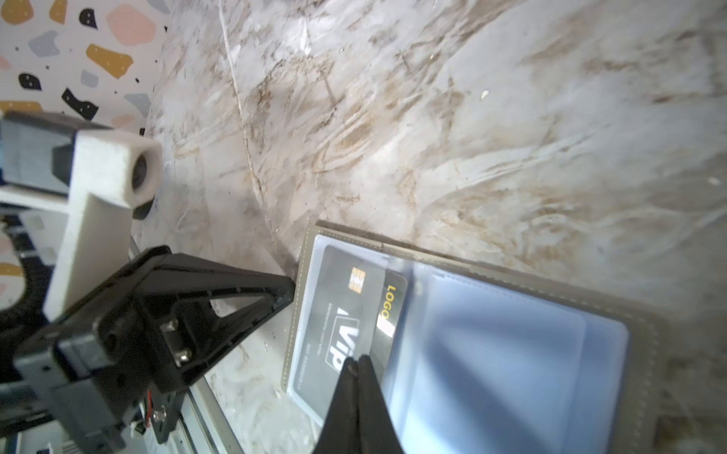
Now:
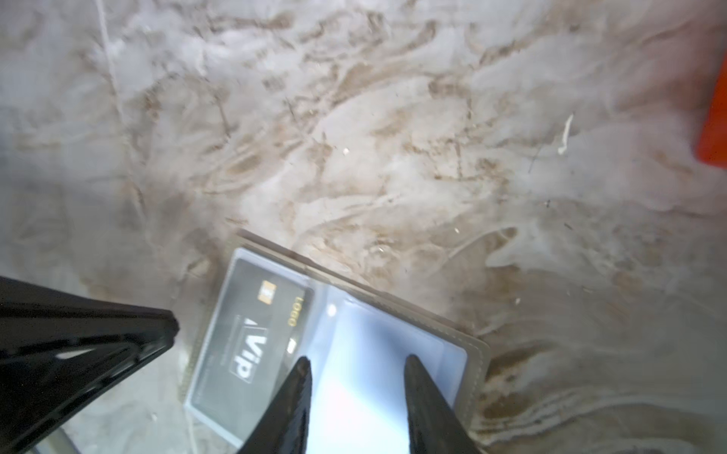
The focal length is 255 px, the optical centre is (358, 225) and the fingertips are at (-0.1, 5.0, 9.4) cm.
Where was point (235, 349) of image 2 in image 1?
[330, 339]
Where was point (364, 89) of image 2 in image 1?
[508, 5]
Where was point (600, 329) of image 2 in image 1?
out of view
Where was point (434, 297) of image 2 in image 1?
[666, 292]
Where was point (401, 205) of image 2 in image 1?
[586, 153]
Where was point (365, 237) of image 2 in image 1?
[522, 205]
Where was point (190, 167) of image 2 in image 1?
[299, 149]
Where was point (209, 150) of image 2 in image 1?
[316, 128]
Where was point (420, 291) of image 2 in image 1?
[632, 281]
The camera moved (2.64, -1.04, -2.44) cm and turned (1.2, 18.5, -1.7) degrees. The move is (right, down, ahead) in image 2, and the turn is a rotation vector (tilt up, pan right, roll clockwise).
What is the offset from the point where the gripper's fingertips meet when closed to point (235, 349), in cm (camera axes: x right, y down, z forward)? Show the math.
Match in image 1: (330, 339)
Lens distortion: small
Without the rotation = (330, 339) rotated by (-1.2, -18.5, 1.7) degrees = (236, 355)
Parallax in y = 355 - 349 = 6 px, too small to triangulate
Depth by eye ≈ 15.5 cm
Right of the camera ≈ -7.5 cm
Down from the camera ≈ 7.1 cm
Offset = (right, down, depth) - fingertips = (-7.5, 7.1, 15.5) - (-0.1, 5.0, 9.4) = (-7.4, 2.1, 6.1) cm
Would closing now pinch that exact spot? no
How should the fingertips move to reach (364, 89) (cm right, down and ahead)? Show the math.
Match in image 1: (508, 5)
Lens distortion: small
Without the rotation = (508, 5) rotated by (-1.2, -18.5, 1.7) degrees = (416, 43)
Parallax in x = 416 - 364 = 52 px
Pixels from centre = 416 - 358 = 58 px
Depth = (focal length × move right - pixels from centre × move ahead) / parallax = (255 × 2.64 - 58 × (-2.44)) / 52 = (673.2 - (-141.52)) / 52 = 814.72 / 52 = 15.7 cm
Right of the camera ≈ 0.3 cm
Down from the camera ≈ -7.8 cm
Offset = (right, down, depth) - fingertips = (0.3, -7.8, 15.7) - (-0.1, 5.0, 9.4) = (0.4, -12.8, 6.3) cm
Would closing now pinch that exact spot? no
